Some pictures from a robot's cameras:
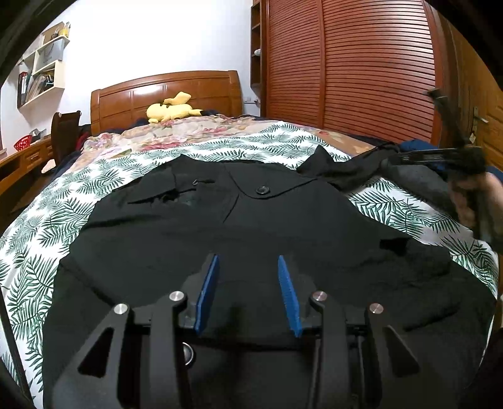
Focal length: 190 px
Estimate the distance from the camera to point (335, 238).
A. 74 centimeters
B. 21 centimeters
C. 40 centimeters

B

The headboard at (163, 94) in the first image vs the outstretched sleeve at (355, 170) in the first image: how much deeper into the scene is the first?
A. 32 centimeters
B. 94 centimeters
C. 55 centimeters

B

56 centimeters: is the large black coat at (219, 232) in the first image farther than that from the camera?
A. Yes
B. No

B

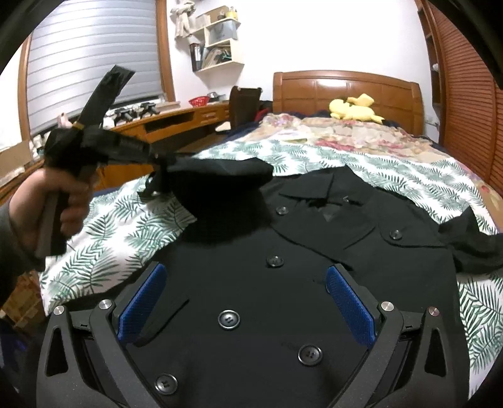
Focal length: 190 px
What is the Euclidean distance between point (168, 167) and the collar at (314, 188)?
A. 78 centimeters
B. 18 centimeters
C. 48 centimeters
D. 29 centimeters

D

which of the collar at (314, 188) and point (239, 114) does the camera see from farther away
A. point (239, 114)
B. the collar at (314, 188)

A

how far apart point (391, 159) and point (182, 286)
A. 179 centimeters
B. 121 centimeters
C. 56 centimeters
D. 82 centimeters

D

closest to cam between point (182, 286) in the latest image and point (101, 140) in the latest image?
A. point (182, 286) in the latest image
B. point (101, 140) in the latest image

B

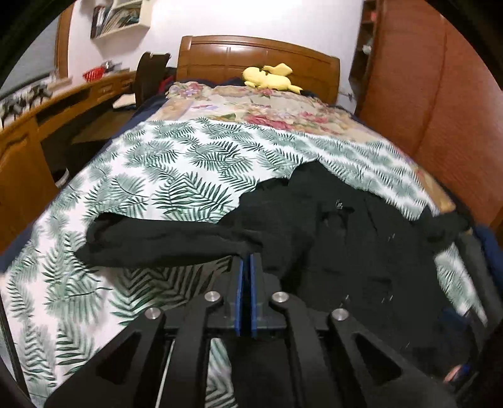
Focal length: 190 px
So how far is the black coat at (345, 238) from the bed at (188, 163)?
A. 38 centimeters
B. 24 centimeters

A

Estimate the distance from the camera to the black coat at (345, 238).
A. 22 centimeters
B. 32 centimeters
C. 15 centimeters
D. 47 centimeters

B

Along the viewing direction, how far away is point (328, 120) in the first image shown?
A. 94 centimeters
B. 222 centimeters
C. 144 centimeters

A

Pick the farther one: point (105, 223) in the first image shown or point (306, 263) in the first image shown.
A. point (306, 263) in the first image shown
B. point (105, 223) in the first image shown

B

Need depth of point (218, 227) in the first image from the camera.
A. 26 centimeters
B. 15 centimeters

A

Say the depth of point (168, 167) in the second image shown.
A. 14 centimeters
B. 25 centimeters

B

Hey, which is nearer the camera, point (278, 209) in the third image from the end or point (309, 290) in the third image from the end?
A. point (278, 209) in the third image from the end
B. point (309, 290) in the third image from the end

B

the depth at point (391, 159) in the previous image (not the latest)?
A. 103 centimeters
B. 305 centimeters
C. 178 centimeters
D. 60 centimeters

D

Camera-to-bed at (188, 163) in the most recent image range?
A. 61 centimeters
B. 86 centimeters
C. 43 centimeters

C

